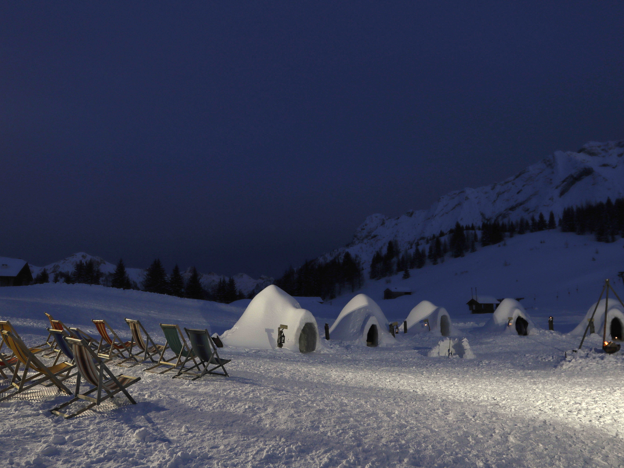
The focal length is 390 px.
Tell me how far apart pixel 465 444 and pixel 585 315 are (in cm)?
2094

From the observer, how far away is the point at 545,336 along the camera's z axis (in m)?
21.0

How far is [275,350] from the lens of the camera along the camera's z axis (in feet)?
50.5

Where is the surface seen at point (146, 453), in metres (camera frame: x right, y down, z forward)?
(-1.73, 2.30, 4.15)

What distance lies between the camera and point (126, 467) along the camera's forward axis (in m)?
3.79

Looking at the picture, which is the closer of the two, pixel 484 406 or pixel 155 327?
pixel 484 406

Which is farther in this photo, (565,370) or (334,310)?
(334,310)

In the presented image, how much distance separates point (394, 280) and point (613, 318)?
2170 inches

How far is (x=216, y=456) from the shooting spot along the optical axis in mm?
4177

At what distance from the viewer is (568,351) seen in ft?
49.1

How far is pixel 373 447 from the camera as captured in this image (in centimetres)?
468

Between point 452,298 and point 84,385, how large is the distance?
2041 inches

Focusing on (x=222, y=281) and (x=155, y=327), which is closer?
(x=155, y=327)

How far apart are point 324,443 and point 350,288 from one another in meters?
74.1

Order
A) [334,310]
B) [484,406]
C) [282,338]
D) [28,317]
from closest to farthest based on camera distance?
[484,406], [282,338], [28,317], [334,310]

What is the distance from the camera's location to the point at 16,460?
384cm

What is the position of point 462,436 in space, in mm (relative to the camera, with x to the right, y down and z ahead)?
(2038, 2735, 5233)

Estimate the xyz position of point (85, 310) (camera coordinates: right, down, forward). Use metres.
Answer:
(-12.97, 4.39, 22.81)

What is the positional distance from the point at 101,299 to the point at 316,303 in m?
35.6

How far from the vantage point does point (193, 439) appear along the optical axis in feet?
15.2

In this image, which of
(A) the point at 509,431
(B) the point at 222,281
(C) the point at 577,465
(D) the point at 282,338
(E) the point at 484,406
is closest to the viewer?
(C) the point at 577,465

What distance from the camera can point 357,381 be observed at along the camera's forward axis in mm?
9479

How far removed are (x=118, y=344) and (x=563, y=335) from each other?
851 inches
